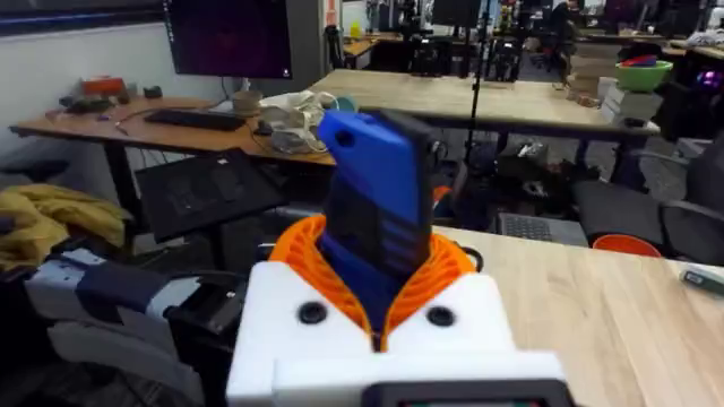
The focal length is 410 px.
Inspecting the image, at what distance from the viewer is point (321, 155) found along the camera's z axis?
1.418 meters

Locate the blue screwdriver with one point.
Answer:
(373, 204)

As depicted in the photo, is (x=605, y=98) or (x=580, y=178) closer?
(x=605, y=98)

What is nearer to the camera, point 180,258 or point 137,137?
point 137,137

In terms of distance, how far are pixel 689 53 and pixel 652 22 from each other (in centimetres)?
124.8

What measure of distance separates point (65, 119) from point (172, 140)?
56.1 centimetres

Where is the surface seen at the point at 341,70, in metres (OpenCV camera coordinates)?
(-0.177, -0.869, 2.835)

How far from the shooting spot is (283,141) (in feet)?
4.657

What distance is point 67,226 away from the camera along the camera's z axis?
1.455 m

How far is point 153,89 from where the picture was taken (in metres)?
1.972

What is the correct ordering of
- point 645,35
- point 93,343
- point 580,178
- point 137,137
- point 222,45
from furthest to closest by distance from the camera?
point 645,35
point 580,178
point 222,45
point 137,137
point 93,343

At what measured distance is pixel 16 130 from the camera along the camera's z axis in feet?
5.313

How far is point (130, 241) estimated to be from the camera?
1773 mm

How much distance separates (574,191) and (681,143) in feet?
8.440

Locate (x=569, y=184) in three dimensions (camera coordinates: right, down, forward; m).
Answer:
(1.118, -0.070, 2.287)

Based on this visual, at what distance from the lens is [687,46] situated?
13.860 feet

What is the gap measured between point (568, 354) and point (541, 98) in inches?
78.56

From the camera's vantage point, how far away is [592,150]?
3.106 meters
